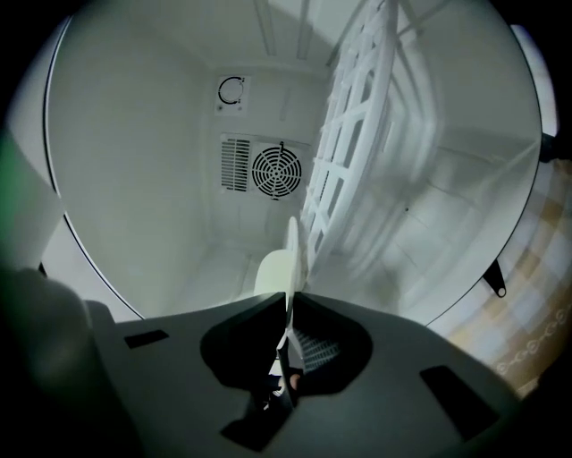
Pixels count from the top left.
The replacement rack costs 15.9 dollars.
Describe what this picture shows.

A dark gripper reaches into a white, box-like compartment with vents on its back wall and a white slatted rack, with checkered cloth visible outside.

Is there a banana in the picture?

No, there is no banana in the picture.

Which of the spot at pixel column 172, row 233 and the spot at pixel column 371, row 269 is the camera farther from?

the spot at pixel column 371, row 269

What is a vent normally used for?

Letting air flow through

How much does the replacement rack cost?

The replacement rack costs 15.9 dollars.

